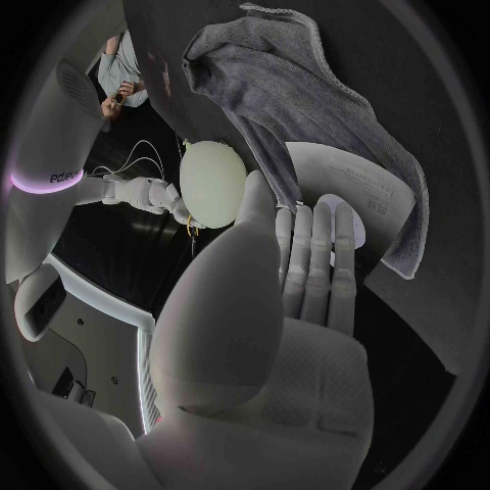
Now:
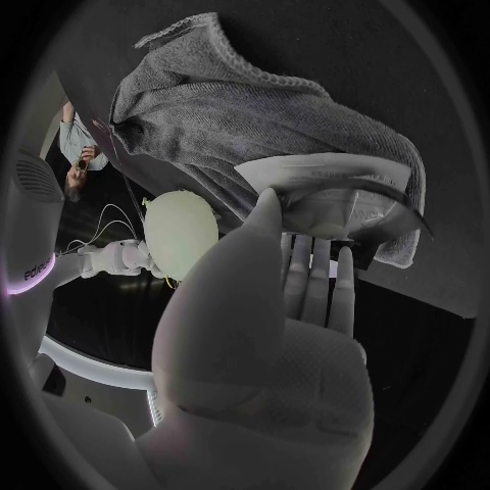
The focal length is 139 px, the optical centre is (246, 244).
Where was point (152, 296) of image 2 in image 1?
[162, 242]
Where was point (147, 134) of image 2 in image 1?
[214, 79]
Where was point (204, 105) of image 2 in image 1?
[278, 75]
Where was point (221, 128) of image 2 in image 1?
[288, 98]
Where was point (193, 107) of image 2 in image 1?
[267, 73]
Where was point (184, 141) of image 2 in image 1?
[247, 96]
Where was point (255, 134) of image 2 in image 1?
[315, 113]
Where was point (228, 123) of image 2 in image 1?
[295, 96]
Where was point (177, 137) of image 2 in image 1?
[242, 91]
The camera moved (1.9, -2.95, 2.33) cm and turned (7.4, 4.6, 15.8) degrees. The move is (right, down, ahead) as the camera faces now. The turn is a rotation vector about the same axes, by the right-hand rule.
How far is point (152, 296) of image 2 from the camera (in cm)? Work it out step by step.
In image 1: (162, 242)
Lens distortion: too large to triangulate
Depth by eye ≈ 108.3 cm
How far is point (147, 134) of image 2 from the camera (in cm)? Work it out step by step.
In image 1: (214, 79)
Lens distortion: too large to triangulate
Depth by eye ≈ 11.3 cm
